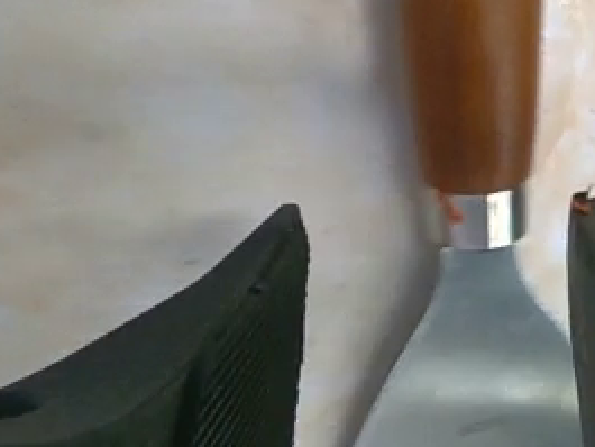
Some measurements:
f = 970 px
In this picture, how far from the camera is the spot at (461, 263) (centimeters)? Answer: 19.0 centimeters
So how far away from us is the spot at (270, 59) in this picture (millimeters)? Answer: 171 millimeters
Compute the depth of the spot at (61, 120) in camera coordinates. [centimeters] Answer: 16.9 centimeters
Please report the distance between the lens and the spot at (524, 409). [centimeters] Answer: 20.5 centimeters
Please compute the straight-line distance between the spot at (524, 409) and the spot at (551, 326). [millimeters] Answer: 19 millimeters
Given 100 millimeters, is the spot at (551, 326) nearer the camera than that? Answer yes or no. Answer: No
